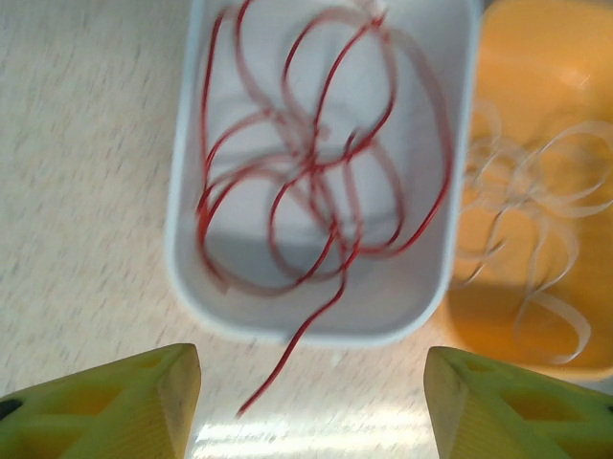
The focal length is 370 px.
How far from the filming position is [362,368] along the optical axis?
28.5cm

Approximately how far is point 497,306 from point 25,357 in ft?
1.127

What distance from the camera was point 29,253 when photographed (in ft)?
0.787

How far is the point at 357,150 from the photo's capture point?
10.74 inches

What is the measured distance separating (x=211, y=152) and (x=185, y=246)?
6.8 cm

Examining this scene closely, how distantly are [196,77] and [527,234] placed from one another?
10.76 inches

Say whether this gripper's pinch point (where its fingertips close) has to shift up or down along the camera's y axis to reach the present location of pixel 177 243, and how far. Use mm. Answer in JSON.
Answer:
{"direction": "up", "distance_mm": 27}

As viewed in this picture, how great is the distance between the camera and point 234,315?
0.214 meters

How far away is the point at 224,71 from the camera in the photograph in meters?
0.254

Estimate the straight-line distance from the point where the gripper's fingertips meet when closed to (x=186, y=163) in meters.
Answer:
0.145

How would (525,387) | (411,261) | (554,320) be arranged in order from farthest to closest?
1. (554,320)
2. (411,261)
3. (525,387)

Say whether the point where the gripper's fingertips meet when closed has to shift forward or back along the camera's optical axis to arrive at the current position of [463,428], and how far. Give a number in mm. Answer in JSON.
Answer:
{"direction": "back", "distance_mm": 21}

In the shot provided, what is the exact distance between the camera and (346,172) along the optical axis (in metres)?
0.273

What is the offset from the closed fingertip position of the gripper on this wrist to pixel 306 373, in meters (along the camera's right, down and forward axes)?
(-0.001, 0.073, 0.184)

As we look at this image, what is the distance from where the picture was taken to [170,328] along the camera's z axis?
0.258 m

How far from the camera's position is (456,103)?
224mm

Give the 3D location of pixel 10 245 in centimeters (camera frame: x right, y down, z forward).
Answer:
(-19.1, 1.1, 23.8)

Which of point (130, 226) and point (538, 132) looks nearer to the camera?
point (130, 226)

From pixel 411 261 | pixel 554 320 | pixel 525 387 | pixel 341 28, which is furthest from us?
pixel 554 320

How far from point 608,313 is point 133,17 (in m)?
0.396

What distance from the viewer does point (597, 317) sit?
10.93 inches

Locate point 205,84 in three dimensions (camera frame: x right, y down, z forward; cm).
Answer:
(-6.2, -8.8, 22.7)

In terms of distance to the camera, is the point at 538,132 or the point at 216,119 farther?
the point at 538,132

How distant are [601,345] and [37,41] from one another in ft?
1.422

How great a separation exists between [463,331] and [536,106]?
19.0cm

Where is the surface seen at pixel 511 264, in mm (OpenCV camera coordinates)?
(166, 29, 300)

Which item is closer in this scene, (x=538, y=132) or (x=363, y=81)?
(x=363, y=81)
